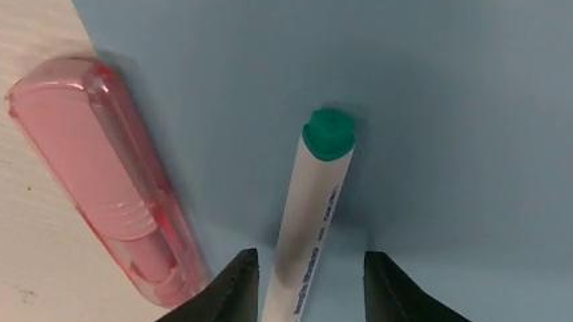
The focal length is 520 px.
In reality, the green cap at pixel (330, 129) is 12 millimeters wide.
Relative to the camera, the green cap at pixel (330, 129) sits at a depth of 121 millimeters.
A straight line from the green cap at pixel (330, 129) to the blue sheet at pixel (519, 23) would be 46 millimeters long.
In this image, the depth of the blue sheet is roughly 109 millimeters.
